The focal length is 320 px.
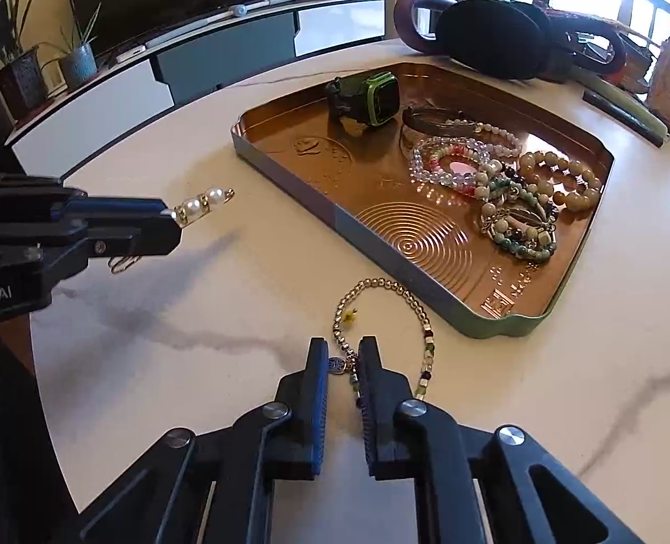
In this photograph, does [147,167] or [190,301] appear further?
[147,167]

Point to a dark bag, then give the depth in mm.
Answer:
[490,38], 276 mm

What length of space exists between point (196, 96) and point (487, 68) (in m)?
1.048

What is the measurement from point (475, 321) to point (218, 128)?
268mm

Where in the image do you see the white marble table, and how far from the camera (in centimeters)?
(605,380), 10.8 centimeters

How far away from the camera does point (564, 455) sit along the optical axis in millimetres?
93

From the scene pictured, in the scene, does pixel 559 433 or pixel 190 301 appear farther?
pixel 190 301

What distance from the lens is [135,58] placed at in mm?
734

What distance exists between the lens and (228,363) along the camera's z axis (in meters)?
0.131

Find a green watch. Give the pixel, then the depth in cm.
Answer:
(370, 101), 21.4 cm

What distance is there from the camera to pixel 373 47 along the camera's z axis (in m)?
0.411

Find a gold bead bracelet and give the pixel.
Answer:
(386, 299)

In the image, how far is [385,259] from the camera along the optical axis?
15.0cm

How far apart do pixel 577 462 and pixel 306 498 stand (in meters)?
0.114

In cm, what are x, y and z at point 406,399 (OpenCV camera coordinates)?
(2.1, 3.7, 8.7)

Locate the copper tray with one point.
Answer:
[292, 171]

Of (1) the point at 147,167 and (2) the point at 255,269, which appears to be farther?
(1) the point at 147,167

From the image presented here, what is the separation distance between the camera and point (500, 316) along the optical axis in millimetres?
136

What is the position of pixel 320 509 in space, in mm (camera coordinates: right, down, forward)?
(-6, 87, 94)

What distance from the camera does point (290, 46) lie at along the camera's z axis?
1093 millimetres

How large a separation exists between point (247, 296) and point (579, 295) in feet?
0.578

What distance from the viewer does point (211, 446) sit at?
0.227 feet
